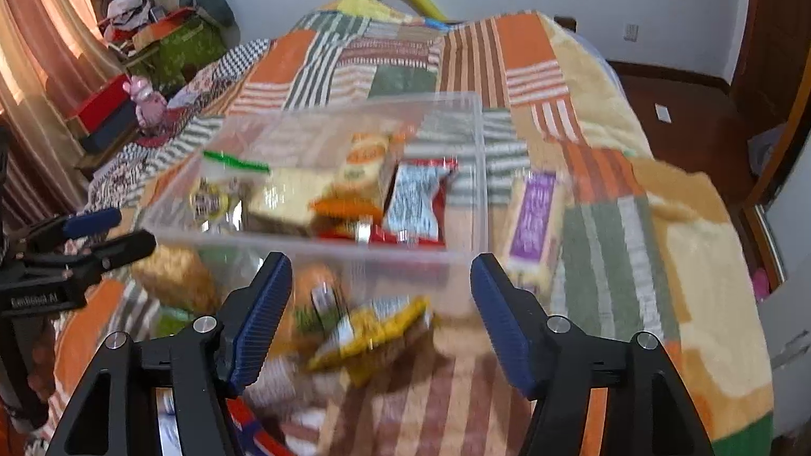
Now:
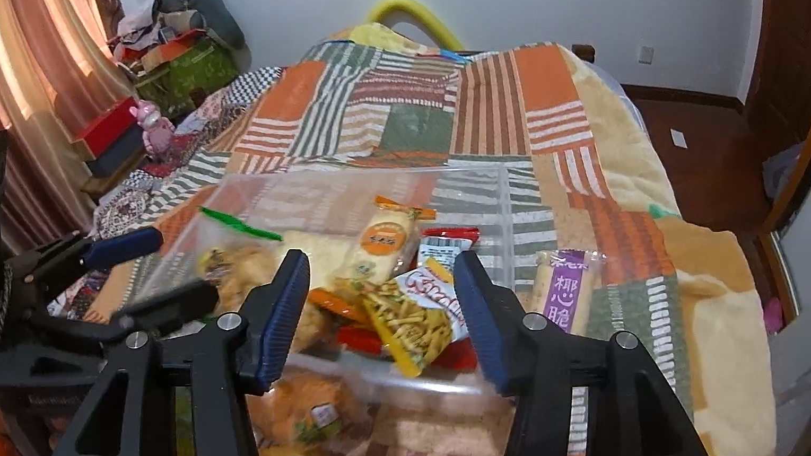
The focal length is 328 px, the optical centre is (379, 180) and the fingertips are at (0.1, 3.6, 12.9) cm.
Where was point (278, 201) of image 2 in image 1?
[274, 145]
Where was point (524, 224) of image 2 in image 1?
[500, 153]
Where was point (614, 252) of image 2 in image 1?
[584, 175]
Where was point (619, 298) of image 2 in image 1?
[592, 216]
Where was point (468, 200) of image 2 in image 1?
[449, 138]
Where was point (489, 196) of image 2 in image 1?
[468, 136]
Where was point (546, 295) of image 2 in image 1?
[520, 205]
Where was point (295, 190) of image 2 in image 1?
[289, 135]
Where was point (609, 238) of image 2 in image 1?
[580, 165]
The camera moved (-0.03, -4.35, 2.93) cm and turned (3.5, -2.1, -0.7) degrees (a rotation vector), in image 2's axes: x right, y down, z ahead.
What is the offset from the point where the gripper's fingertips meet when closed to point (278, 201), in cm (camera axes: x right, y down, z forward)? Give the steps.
Same point in image 1: (274, 145)
Lens distortion: small
Without the rotation = (274, 145) rotated by (-3.5, 2.1, 0.7) degrees = (288, 164)
Disparity in y = 164 - 201 = -37 px
Pixels from centre = 164 - 180 = -16 px
Depth = (focal length · move down - pixels from centre · move ahead) / disparity = (328 · (-4.35) - (-16) · 2.93) / (-37) = (-1426.8 - (-46.88)) / (-37) = -1379.92 / (-37) = 37.3 cm
Right of the camera ≈ -11.9 cm
Down from the camera ≈ 2.4 cm
Offset = (right, down, depth) - fingertips = (-11.9, 2.4, 37.3) - (0.1, 3.6, 12.9) = (-12.0, -1.2, 24.4) cm
Between the fingers? no
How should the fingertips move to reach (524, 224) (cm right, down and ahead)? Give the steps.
Same point in image 1: (500, 153)
Lens distortion: too large to triangulate
Depth by eye ≈ 26.3 cm
Right of the camera ≈ 12.6 cm
Down from the camera ≈ 3.8 cm
Offset = (right, down, depth) - fingertips = (12.6, 3.8, 26.3) - (0.1, 3.6, 12.9) = (12.5, 0.2, 13.4) cm
Between the fingers? no
